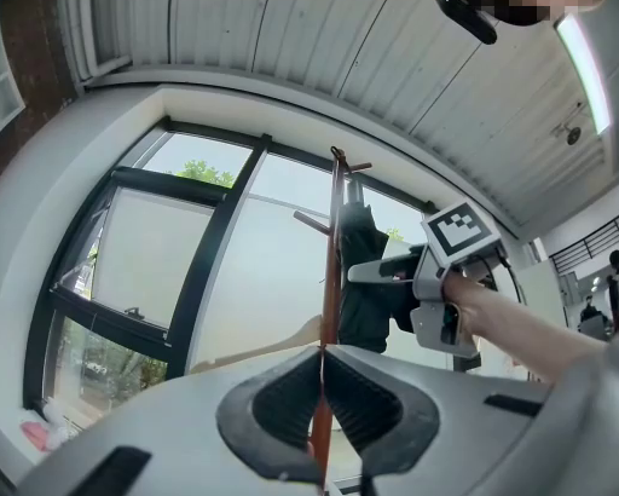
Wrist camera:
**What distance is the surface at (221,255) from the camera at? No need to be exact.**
That's 35 in.

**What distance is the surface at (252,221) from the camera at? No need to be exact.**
That's 42 in.

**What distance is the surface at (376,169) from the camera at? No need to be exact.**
That's 58 in.

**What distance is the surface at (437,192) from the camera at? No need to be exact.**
That's 60 in.

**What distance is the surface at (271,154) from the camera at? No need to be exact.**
That's 55 in.

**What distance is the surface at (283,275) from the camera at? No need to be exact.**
That's 38 in.

